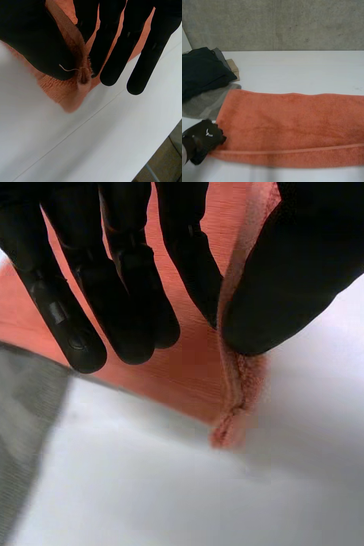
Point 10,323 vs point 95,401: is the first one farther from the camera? yes
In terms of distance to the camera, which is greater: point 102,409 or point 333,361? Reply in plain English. That's point 102,409.
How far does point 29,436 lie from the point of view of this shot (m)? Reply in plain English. It's about 0.254 metres away.
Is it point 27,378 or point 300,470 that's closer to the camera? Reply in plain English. I'd say point 300,470.
